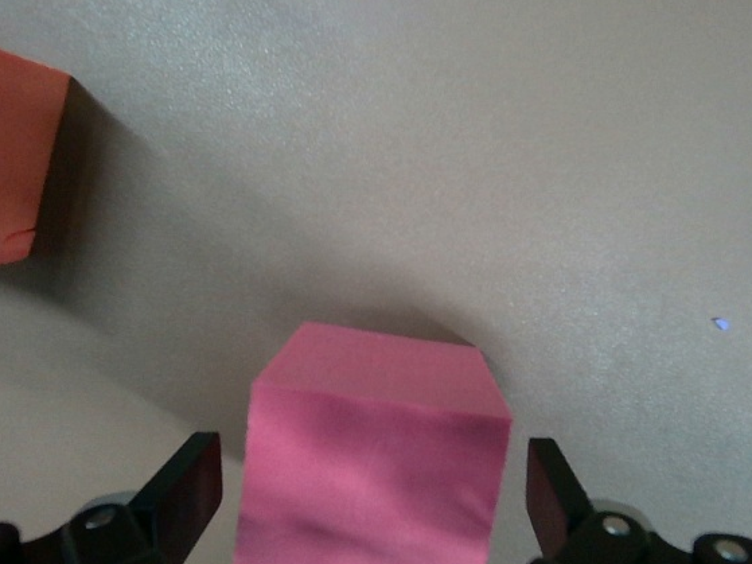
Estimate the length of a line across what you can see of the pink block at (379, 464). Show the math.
Physical size ≈ 5.8 cm
Edge pixels: (247, 450), (501, 477)
Apparent size = √((501 − 247)² + (477 − 450)²) = 255 px
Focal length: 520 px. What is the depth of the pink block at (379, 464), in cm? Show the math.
Distance from the camera = focal length × physical size / apparent size = 520 × 5.8 / 255 = 11.8 cm
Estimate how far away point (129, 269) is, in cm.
17.2
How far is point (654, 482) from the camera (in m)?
0.185
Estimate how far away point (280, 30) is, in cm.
16.4
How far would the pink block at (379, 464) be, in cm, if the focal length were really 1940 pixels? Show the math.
Distance from the camera = focal length × physical size / apparent size = 1940 × 5.8 / 255 = 44.1 cm
